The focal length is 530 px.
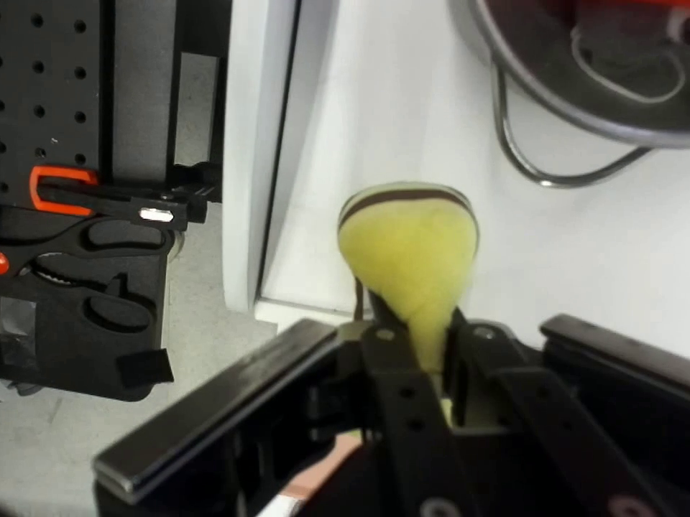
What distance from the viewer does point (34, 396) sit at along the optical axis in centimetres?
118.5

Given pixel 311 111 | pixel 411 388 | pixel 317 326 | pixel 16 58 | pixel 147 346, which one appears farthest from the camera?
pixel 147 346

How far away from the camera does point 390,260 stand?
15.0 centimetres

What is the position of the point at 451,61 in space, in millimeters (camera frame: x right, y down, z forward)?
(37, -69, 187)

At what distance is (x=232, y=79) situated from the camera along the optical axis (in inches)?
5.44

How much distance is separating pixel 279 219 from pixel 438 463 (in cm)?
14.2

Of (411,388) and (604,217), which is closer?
(411,388)

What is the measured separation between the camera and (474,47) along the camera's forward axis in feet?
0.61

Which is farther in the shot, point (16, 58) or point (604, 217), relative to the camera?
point (16, 58)

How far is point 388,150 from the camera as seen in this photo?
0.644ft

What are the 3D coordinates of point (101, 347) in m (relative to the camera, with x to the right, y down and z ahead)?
(-0.173, 0.064, 0.366)

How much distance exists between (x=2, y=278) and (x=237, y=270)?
0.841 ft

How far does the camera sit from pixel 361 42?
0.19 m

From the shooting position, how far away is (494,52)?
132 mm

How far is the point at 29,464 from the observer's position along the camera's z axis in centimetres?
125.1

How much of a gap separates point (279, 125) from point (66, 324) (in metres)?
0.26

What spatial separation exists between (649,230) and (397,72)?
0.11 metres

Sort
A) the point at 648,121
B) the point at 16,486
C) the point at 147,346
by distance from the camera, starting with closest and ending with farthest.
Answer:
1. the point at 648,121
2. the point at 147,346
3. the point at 16,486

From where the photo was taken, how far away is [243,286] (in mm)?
189

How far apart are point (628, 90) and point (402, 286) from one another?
104mm

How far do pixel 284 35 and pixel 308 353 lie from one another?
0.10 meters

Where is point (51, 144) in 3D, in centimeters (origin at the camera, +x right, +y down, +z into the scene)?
(-17.7, -6.9, 31.0)
